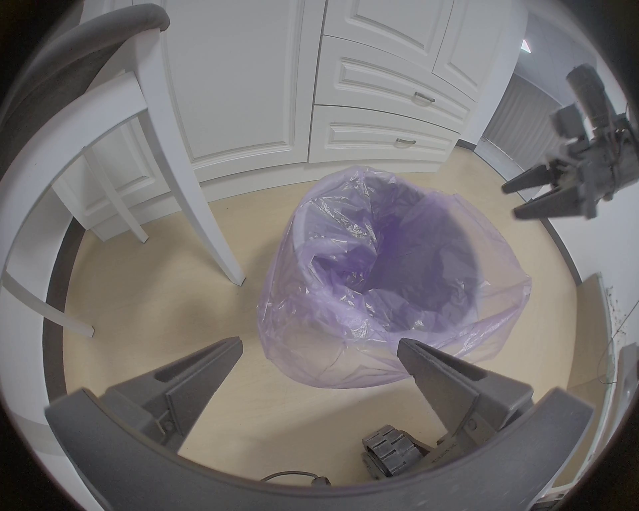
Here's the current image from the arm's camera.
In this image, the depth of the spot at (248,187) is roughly 51.4 cm.
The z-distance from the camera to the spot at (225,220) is 46.0 cm.
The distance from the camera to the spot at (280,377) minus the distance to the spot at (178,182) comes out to 13.5 cm.
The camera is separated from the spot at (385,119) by 45.8 cm.
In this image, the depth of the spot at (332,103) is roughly 37.1 cm.
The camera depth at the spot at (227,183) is 46.5 cm.
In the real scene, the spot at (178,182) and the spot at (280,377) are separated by 33.8 cm, point to point.
